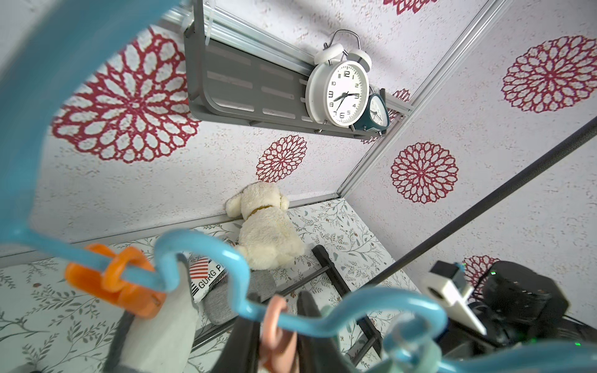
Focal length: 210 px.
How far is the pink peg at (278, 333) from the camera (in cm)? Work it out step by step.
Actual size ≈ 1.2 cm
Edges: (261, 333), (297, 333)
Apparent size = 297 − 261 = 36 px
Depth = focal length × actual size / apparent size = 210 × 1.2 / 36 = 7.0 cm
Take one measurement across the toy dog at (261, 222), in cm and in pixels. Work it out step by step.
Actual size ≈ 23.2 cm
Edges: (247, 185), (278, 267)
Apparent size = √((278 − 247)² + (267 − 185)²) = 88 px
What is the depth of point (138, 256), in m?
0.085
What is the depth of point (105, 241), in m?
0.431
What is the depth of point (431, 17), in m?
0.532
